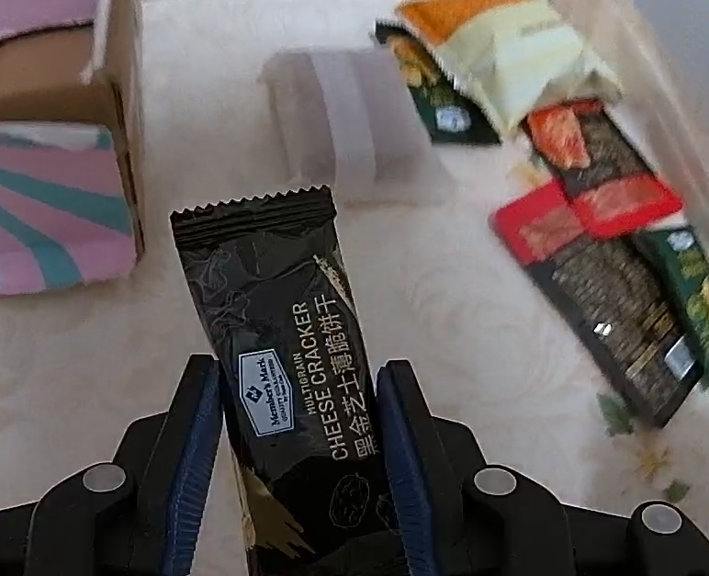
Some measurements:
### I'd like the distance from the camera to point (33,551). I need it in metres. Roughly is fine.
0.06

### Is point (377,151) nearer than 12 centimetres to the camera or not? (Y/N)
N

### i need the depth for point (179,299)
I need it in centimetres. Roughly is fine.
23

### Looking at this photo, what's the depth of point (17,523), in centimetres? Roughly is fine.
7

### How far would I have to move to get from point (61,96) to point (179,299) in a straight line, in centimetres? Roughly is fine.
11

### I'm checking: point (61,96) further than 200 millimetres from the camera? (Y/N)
N

